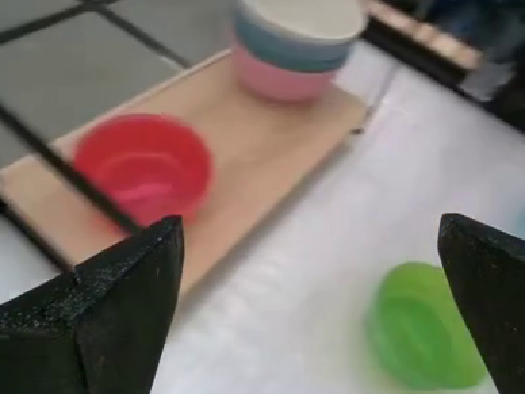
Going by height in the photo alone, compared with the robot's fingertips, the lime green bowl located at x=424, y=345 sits lower.
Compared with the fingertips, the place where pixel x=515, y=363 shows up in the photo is lower.
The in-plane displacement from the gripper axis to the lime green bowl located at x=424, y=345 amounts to 13.7 centimeters to the right and 26.5 centimeters down.
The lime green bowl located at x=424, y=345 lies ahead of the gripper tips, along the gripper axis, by 24.5 centimeters.
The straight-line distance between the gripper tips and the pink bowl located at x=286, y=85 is 41.0 centimeters.
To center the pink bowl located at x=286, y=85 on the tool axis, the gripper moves 0.3 centimeters to the right and 3.9 centimeters down.
